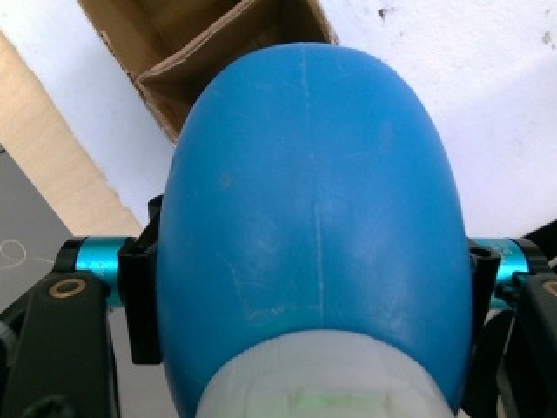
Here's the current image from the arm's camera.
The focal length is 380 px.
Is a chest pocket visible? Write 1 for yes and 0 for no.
0
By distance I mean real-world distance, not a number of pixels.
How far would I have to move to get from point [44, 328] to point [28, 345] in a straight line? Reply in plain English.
Roughly 0.4 centimeters.
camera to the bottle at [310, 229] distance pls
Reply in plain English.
Roughly 6.6 centimeters.
